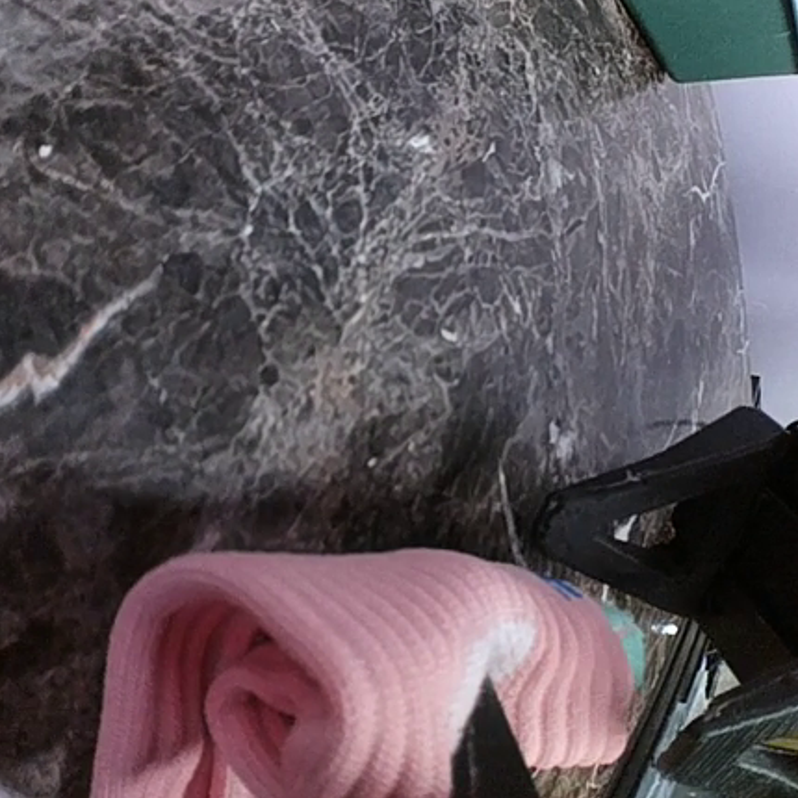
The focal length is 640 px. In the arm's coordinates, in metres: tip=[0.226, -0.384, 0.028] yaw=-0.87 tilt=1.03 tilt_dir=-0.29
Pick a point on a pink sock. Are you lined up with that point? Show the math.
Pink sock: pixel (271, 676)
Going straight down, the gripper lands at: (432, 690)
Gap right in the picture ≈ -0.032 m
Gap up in the picture ≈ 0.014 m
Picture right, in the arm's axes = (cos(yaw), sin(yaw)) = (cos(-0.87), sin(-0.87)) = (0.645, -0.764)
Picture up, in the arm's axes = (-sin(yaw), cos(yaw)) = (0.764, 0.645)
Move = gap right · picture right + gap up · picture up = -0.032 · (0.645, -0.764) + 0.014 · (0.764, 0.645) = (-0.010, 0.033) m
Target = tip + move = (0.226, -0.384) + (-0.010, 0.033) = (0.216, -0.351) m
Distance to move = √((-0.010)² + 0.033²) = 0.034 m
Lined up (within 0.02 m)? 0.034 ≥ 0.02, so no
